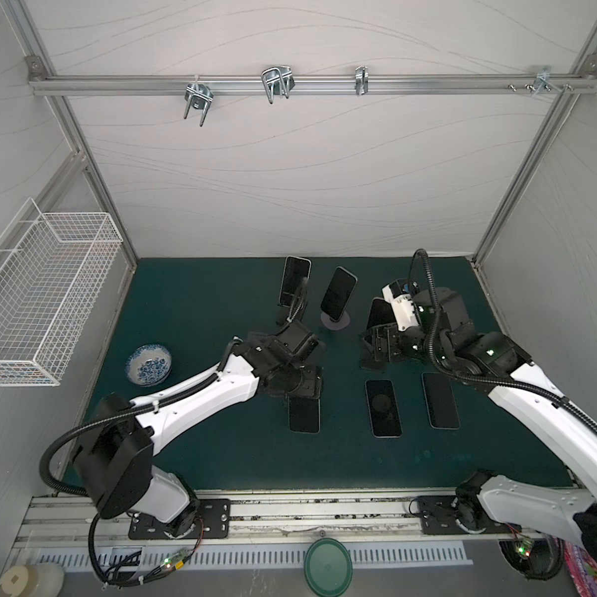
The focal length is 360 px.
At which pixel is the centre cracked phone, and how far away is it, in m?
(385, 417), 0.886 m
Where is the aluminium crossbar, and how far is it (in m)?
(521, 84), 0.817 m
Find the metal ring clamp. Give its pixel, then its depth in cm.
(361, 86), 80.0 cm
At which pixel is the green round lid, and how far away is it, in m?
(328, 562), 0.620 m
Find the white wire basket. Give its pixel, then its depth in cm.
(19, 318), 69.4 cm
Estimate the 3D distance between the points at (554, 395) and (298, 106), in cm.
77.6
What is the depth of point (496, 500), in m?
0.610
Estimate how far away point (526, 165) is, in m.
0.998
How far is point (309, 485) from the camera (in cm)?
79.5
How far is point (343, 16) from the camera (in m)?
0.742
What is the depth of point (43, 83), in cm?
78.7
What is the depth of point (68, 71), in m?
0.836
